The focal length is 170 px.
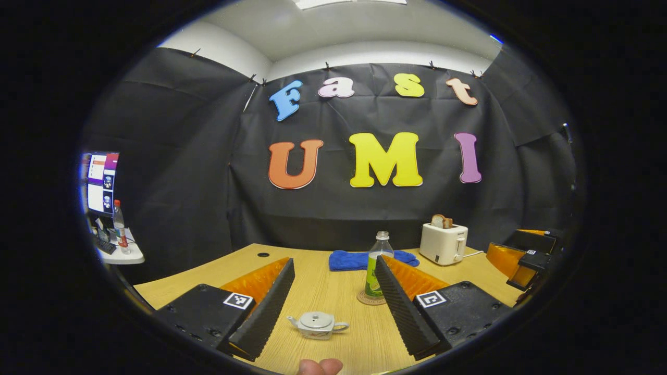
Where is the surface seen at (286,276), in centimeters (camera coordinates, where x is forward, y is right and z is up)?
(11.5, -3.8, -7.8)

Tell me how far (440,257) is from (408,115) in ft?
2.53

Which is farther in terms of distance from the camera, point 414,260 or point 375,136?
point 375,136

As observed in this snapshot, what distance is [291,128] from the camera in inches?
35.53

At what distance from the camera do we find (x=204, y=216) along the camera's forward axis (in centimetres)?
69.6

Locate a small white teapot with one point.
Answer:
(318, 325)

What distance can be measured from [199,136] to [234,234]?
2.258ft

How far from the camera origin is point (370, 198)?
2.390 feet

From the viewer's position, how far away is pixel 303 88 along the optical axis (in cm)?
92.1

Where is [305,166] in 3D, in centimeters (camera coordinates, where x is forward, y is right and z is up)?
(82.8, -14.4, 14.2)

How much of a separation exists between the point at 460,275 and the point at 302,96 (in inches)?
51.34

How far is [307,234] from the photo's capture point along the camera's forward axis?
76.2cm

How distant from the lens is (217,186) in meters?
0.79

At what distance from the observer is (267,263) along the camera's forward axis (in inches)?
21.38

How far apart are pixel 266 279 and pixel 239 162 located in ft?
3.19

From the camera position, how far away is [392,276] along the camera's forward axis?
0.10 meters

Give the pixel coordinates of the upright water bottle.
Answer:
(372,275)

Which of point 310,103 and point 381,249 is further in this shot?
point 310,103

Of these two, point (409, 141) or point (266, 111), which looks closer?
point (409, 141)
